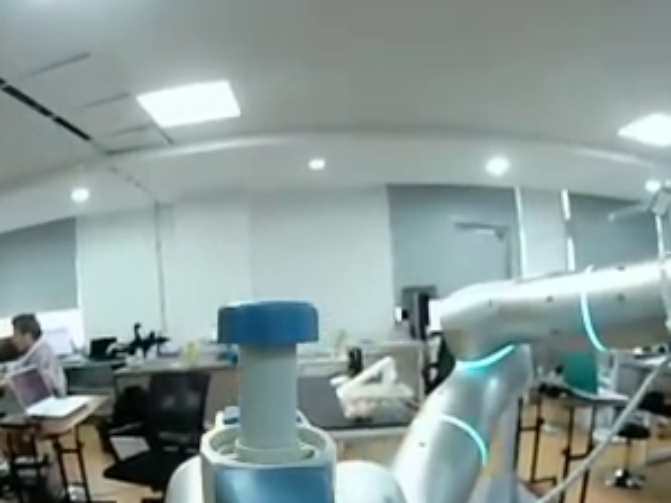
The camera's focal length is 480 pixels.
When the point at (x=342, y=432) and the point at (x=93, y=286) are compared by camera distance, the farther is the point at (x=93, y=286).
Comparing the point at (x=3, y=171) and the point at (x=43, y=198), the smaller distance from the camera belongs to the point at (x=3, y=171).
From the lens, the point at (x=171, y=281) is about 5.18 metres away.
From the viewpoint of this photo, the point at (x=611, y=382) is 3.36 metres away.
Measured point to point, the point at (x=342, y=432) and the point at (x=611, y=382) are 2.81 metres apart.
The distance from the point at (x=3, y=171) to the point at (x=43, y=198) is 0.83 metres.
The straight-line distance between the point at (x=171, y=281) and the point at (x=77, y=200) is 1.43 metres.
